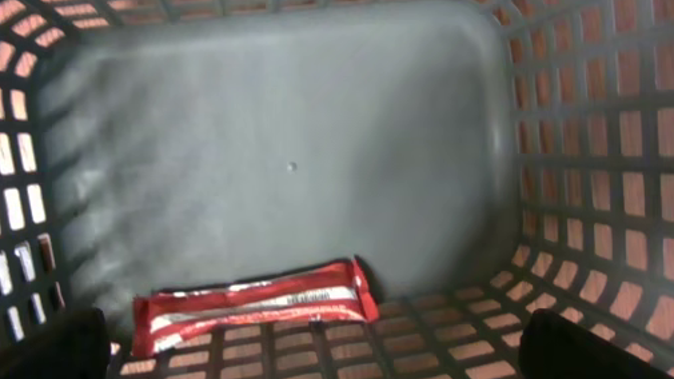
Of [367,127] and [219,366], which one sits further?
[367,127]

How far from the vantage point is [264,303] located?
12.34 inches

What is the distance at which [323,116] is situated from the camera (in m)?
0.336

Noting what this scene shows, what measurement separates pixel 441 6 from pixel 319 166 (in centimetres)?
15.7

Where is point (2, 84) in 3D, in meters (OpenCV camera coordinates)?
(-0.209, -0.065, 0.254)

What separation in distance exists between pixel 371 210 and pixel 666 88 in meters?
0.198

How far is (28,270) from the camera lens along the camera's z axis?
0.266 metres

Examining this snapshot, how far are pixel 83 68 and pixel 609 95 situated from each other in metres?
0.348

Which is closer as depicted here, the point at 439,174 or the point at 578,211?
the point at 578,211

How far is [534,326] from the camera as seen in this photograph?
0.094 m

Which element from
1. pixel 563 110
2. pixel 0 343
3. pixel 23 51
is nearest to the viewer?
pixel 0 343

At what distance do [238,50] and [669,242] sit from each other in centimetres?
29.7

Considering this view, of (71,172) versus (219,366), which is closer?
(219,366)

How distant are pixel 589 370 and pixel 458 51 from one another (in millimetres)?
315

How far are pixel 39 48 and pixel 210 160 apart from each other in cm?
13.5

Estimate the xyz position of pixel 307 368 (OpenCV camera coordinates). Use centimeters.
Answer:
(-1.9, 11.3, 27.3)

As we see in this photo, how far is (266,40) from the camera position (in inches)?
12.70

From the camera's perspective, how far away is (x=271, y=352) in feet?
0.959

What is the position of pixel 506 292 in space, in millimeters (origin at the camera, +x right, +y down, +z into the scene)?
(128, 78, 337)

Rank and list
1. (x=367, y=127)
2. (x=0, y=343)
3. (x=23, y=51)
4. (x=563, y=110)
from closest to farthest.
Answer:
(x=0, y=343), (x=23, y=51), (x=563, y=110), (x=367, y=127)

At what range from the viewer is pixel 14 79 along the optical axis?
266mm

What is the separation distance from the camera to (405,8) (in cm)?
33.4

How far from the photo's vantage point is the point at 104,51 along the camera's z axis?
30.1 centimetres
